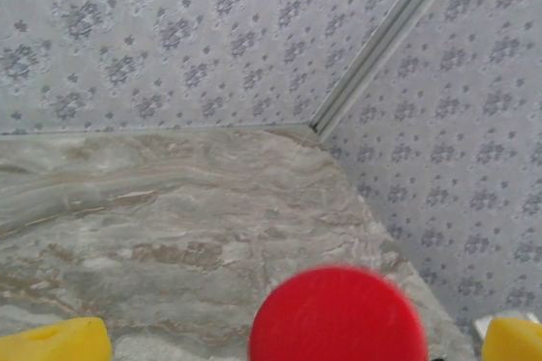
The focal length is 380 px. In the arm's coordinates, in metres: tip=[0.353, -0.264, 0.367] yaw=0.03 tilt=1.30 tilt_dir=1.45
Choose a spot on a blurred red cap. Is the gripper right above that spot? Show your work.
Blurred red cap: at (338, 346)
Spot straight below the gripper: (295, 339)
Offset right in the picture: about -0.005 m (measured parallel to the ground, though from here the point appears right of the landing spot)
Offset up in the picture: about -0.013 m
Picture right, in the arm's axes = (cos(yaw), sin(yaw)) = (cos(0.03), sin(0.03)) = (1.000, 0.030)
Picture up, in the arm's axes = (-sin(yaw), cos(yaw)) = (-0.030, 1.000)
Move = offset right * picture right + offset up * picture up = -0.005 * (1.000, 0.030) + (-0.013) * (-0.030, 1.000) = (-0.005, -0.013) m
Target = tip + move = (0.353, -0.264) + (-0.005, -0.013) = (0.348, -0.277) m
Distance to move = sqrt((-0.005)^2 + (-0.013)^2) = 0.014 m
Lined up (within 0.02 m)? 0.014 < 0.02, so yes
